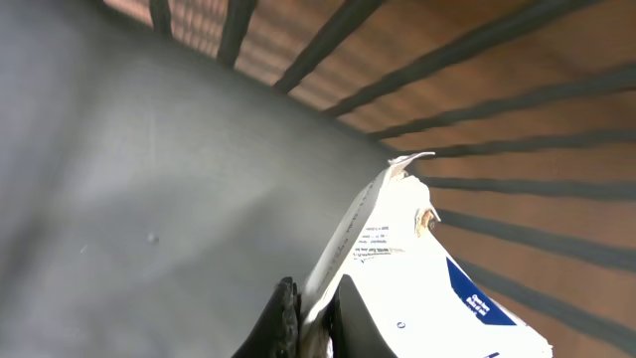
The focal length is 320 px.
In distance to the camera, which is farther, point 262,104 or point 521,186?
point 262,104

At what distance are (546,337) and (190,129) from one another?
0.21 m

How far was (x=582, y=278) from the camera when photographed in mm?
139

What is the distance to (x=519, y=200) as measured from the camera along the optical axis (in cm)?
15.7

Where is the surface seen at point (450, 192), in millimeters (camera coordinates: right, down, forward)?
(80, 8, 195)

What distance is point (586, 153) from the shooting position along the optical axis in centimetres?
10.9

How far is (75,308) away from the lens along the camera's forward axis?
177 millimetres

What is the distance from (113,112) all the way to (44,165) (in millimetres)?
44

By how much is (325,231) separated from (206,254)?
0.249ft

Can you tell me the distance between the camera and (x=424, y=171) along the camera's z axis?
0.20m

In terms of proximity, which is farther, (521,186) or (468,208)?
(468,208)

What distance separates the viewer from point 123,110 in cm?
17.7

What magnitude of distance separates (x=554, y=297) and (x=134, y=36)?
25.2cm

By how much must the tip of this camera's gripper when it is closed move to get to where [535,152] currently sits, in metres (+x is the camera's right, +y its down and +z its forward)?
(0.084, -0.044, 0.028)

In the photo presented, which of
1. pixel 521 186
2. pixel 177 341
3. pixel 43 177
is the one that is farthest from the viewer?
pixel 177 341

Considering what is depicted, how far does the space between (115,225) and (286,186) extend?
9.9cm

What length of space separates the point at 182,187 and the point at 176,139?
1.09 inches

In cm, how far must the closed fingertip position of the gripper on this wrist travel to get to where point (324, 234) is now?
11.9

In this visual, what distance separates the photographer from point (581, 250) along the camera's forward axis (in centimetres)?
13.9

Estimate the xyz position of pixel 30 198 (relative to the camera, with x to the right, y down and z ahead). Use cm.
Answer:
(-15.1, 1.0, 16.7)

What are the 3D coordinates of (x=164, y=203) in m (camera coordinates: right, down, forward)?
(-0.089, 0.014, 0.186)

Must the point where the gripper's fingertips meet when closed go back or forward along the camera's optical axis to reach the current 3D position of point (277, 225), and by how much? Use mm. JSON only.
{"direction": "forward", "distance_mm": 111}

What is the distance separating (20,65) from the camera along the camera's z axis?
0.529ft

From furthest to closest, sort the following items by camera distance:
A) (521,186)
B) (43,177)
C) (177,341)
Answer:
(177,341)
(43,177)
(521,186)

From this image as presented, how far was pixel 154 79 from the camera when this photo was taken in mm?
180

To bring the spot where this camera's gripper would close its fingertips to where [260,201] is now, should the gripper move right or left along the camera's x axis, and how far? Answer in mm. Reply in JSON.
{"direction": "left", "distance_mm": 35}

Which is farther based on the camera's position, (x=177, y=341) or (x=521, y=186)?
(x=177, y=341)
